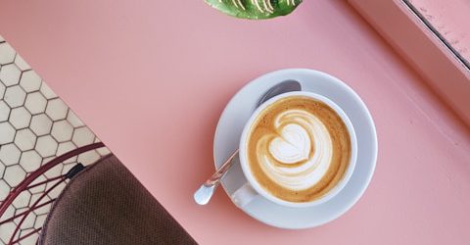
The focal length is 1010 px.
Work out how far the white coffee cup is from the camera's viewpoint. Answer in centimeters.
86.2 cm
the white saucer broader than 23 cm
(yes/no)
no
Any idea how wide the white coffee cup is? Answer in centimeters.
9.9 cm
